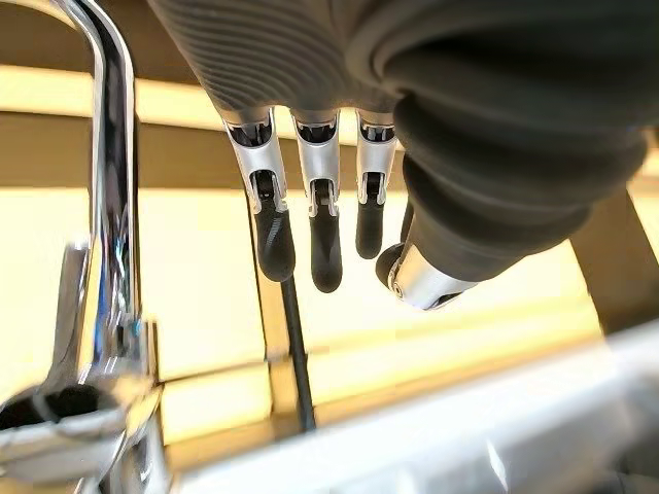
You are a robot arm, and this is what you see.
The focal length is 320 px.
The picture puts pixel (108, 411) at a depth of 189 millimetres.
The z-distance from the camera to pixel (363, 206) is 169 millimetres.
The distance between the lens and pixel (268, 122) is 116 millimetres.
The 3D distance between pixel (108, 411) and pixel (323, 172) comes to 185 millimetres.
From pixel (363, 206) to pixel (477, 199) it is 107 millimetres.
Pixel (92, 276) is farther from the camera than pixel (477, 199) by 145 millimetres.
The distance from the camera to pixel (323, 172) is 147 millimetres.
